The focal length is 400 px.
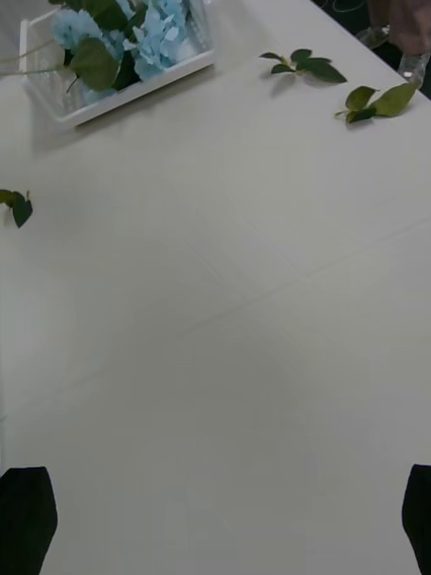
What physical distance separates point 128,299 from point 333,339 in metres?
0.276

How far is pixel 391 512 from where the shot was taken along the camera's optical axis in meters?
0.354

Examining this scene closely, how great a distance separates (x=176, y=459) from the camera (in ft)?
1.415

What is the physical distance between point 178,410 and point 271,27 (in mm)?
737

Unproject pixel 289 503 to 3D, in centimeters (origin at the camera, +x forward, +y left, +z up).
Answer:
(38.1, -7.1, -20.7)

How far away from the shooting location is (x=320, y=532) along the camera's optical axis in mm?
363

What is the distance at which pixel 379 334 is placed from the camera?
43.0 centimetres

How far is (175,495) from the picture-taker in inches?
16.30

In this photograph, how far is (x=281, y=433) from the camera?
41.2 cm

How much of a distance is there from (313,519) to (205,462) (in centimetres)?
11.8

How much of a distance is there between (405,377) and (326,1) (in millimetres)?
2398

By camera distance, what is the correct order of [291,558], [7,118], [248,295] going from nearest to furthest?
1. [291,558]
2. [248,295]
3. [7,118]

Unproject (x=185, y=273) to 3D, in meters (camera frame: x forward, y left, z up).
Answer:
(0.543, 0.041, 0.019)

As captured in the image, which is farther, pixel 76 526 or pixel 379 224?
pixel 379 224

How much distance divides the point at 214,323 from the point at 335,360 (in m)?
0.150

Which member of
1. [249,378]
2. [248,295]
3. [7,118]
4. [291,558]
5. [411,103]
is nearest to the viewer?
[291,558]

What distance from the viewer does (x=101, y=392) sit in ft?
1.625

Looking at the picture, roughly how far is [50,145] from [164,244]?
0.402 meters

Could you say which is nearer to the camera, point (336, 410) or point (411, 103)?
point (336, 410)

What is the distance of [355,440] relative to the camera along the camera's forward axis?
38.9 centimetres

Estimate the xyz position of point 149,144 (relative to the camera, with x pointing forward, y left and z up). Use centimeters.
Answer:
(70.1, 11.7, 25.4)

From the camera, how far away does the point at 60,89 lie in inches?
33.21

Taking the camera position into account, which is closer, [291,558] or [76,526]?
[291,558]
